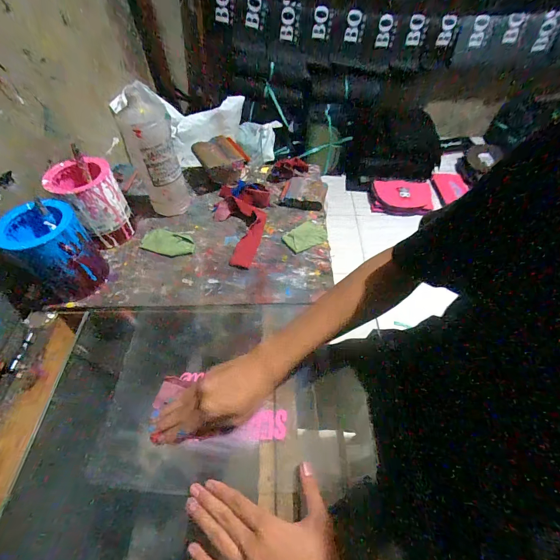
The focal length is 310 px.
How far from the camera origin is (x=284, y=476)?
15.00 inches

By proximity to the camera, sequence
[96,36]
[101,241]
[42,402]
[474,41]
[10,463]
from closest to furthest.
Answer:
[10,463], [42,402], [101,241], [96,36], [474,41]

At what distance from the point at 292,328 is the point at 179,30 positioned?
1362mm

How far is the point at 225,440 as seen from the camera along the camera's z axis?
0.40 m

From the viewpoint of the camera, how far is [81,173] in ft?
1.90

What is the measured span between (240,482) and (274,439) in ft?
0.21

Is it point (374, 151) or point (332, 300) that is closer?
point (332, 300)

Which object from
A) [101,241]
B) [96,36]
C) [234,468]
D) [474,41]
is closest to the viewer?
[234,468]

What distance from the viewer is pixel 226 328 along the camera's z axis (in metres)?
0.52

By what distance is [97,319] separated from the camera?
0.52 metres

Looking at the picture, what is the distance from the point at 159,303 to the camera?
54.2cm

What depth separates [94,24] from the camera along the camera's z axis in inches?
31.05

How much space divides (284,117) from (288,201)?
127.5 cm

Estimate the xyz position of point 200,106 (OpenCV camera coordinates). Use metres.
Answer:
(-0.483, -1.051, 1.864)

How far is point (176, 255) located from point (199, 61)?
1.29m

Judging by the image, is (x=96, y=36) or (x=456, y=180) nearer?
(x=96, y=36)

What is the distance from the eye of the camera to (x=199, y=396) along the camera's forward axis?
389 mm

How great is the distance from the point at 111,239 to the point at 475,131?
2.42m

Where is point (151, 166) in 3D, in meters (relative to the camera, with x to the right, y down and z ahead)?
(-0.244, -0.214, 0.583)

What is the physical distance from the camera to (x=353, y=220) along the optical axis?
1648 mm

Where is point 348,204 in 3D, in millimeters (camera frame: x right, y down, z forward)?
(373, -412, 1681)

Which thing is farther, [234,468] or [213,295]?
[213,295]

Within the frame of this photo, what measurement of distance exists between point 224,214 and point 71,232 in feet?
0.93
